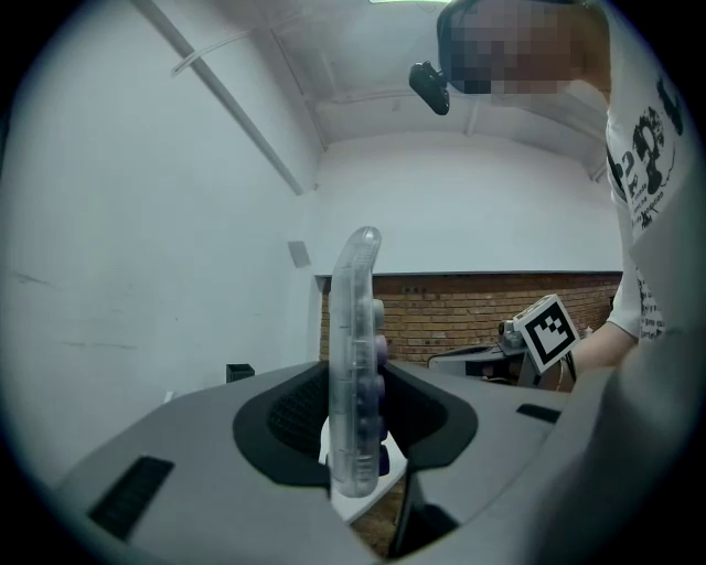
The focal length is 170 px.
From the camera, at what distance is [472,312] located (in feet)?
4.08

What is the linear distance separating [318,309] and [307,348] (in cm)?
37.4

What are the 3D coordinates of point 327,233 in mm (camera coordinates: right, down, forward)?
(-253, -462, 1558)

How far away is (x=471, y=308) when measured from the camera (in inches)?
49.40

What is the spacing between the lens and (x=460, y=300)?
1.29m

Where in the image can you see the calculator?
(359, 365)

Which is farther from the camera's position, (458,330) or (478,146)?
(478,146)

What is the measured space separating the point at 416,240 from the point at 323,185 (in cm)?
119.0

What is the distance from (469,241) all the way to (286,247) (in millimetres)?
1560

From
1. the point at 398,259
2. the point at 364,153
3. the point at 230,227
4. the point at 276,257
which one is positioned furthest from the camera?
the point at 364,153

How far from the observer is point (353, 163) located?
1.71 metres

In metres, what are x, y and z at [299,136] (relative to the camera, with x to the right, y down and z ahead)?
(-0.535, -1.444, 1.307)

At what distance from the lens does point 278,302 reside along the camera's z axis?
48.62 inches

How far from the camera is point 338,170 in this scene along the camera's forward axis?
5.690 ft

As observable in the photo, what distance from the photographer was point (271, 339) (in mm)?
1133

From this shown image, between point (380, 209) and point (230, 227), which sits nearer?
point (230, 227)

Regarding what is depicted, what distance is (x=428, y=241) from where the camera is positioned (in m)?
1.32

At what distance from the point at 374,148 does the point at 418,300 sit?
1.84 m
